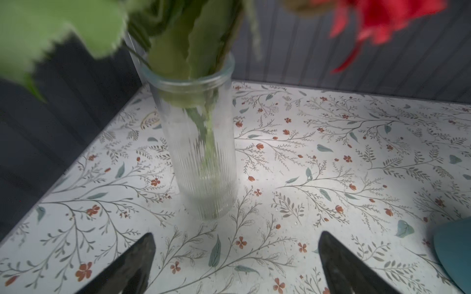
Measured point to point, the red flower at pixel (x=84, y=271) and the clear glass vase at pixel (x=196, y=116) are 237 mm apart.
